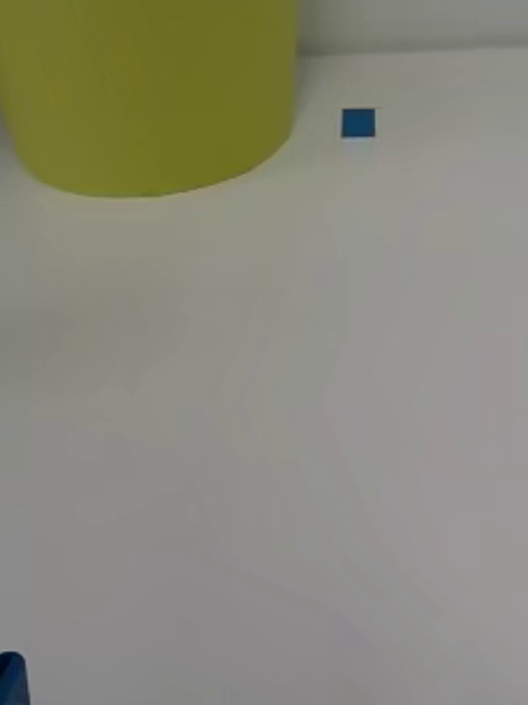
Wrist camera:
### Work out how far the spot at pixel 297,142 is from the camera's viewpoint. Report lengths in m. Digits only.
0.515

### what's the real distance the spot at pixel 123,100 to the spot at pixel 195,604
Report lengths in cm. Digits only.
26.1

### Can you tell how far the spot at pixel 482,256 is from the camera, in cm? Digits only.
41.4

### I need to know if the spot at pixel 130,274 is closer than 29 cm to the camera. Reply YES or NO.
NO

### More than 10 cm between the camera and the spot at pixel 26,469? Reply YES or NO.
YES

